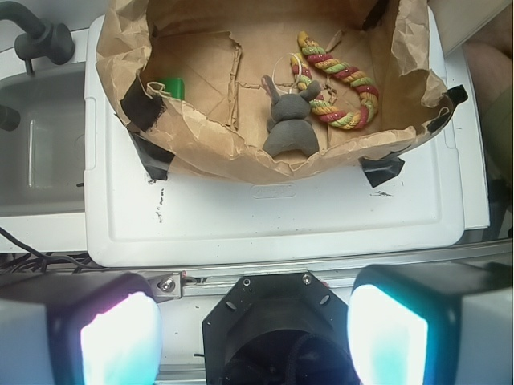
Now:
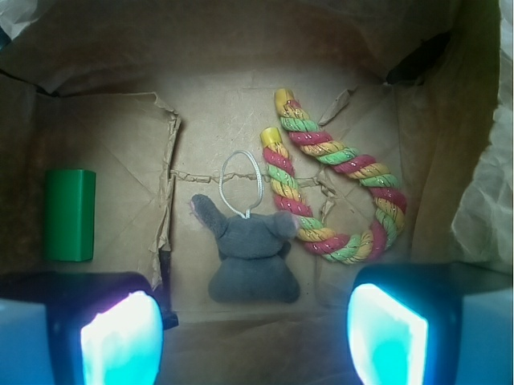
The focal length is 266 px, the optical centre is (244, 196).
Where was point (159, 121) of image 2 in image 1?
[227, 51]
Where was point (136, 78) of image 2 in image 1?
[211, 26]
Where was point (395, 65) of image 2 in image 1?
[366, 15]
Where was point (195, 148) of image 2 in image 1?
[249, 68]
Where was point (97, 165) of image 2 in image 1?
[185, 79]
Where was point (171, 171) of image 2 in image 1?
[235, 81]
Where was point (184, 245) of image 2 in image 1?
[245, 125]
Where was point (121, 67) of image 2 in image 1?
[203, 18]
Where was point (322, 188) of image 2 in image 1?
[328, 90]
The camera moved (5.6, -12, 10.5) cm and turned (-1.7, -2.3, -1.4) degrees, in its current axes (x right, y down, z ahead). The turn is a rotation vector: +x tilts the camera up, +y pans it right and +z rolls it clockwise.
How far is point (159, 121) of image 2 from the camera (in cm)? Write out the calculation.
Same point in image 1: (227, 51)
Lens distortion: small
Without the rotation = (227, 51) rotated by (1.7, 2.3, 1.4) degrees = (241, 41)
Shift in x = 241 − 159 = 82 px
Pixels from centre = 241 − 244 = -3 px
Depth = (focal length × move right − pixels from centre × move ahead) ÷ shift = (266 × 5.6 − (-3) × 10.5) ÷ 82 = (1489.6 − (-31.5)) ÷ 82 = 1521.1 ÷ 82 = 18.5 cm
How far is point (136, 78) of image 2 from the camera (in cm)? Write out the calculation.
Same point in image 1: (211, 26)
Lens distortion: too large to triangulate
Estimated depth ≈ 18.5 cm
